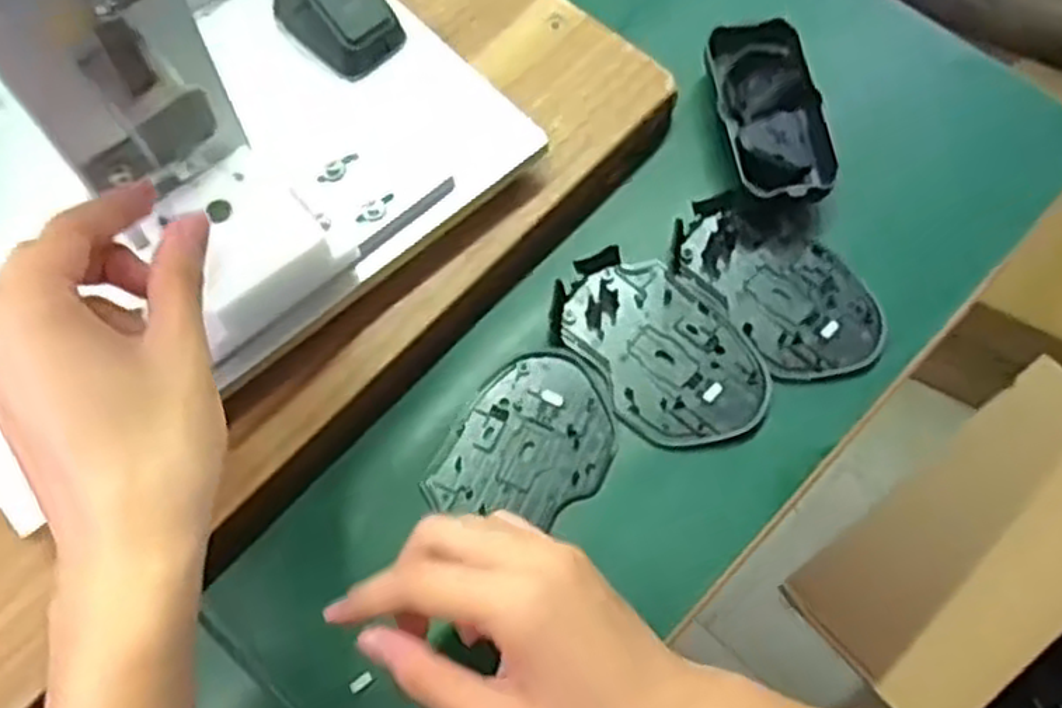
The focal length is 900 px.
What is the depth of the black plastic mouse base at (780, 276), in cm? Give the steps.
Opposite edges: (714, 196), (864, 374)
Physical span ≈ 12.0 cm
Span in pixels = √((864 - 714)² + (374 - 196)²) = 233 px
Distance = focal length × physical span / span in pixels = 900 × 12.0 / 233 = 46.4 cm
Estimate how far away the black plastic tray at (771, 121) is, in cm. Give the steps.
Opposite edges: (749, 25), (793, 202)
Physical span ≈ 9.8 cm
Span in pixels = √((793 - 749)² + (202 - 25)²) = 182 px
Distance = focal length × physical span / span in pixels = 900 × 9.8 / 182 = 48.5 cm
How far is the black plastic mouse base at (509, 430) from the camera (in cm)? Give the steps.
Opposite edges: (436, 458), (614, 458)
Physical span ≈ 8.7 cm
Span in pixels = 614 - 436 = 178 px
Distance = focal length × physical span / span in pixels = 900 × 8.7 / 178 = 44.0 cm
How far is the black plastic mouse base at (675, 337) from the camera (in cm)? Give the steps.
Opposite edges: (591, 256), (736, 441)
Physical span ≈ 11.9 cm
Span in pixels = √((736 - 591)² + (441 - 256)²) = 235 px
Distance = focal length × physical span / span in pixels = 900 × 11.9 / 235 = 45.6 cm
